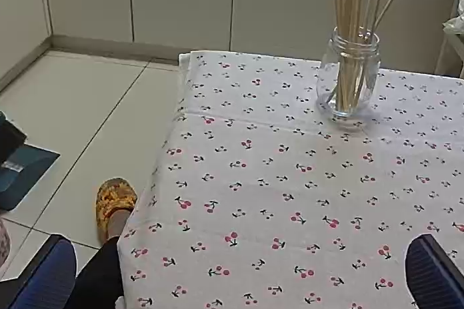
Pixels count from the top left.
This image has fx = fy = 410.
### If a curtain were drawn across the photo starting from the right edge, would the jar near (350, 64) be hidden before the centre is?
Yes

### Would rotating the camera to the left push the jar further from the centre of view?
Yes

